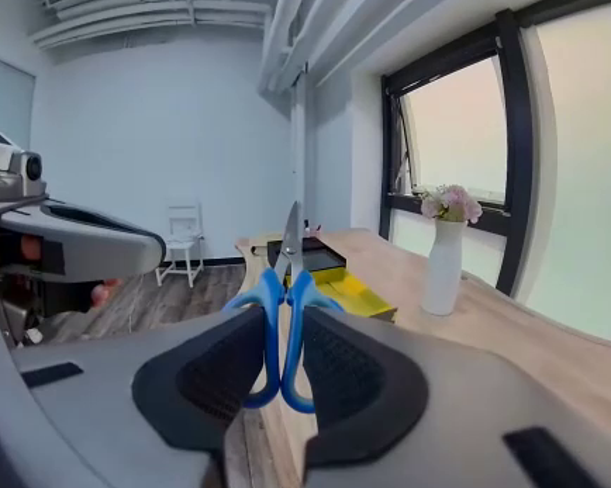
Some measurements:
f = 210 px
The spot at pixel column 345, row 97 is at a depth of 130.8 centimeters.
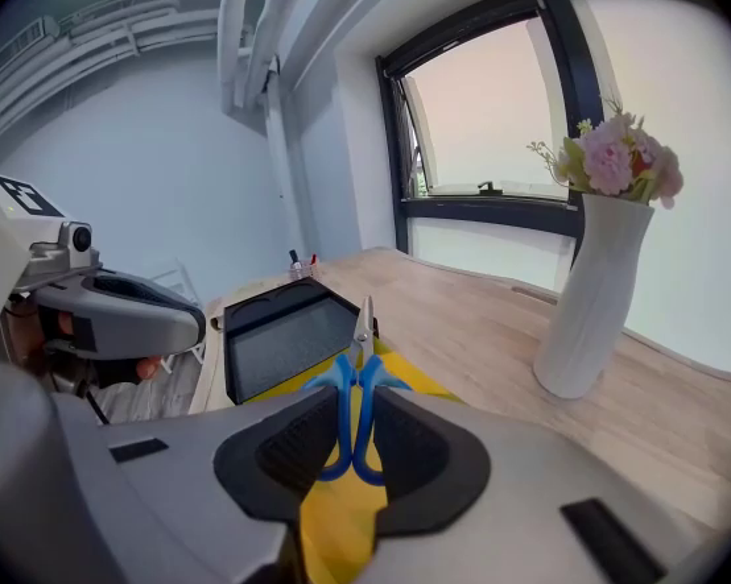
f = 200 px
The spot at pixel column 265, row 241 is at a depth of 171.9 centimeters.
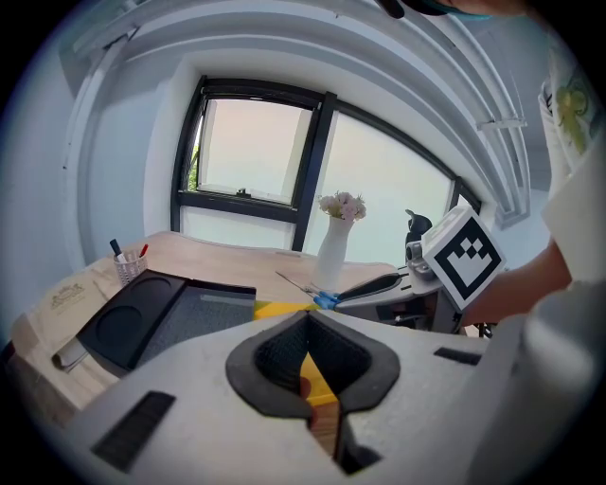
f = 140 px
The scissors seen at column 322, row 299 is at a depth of 19.8 centimeters.
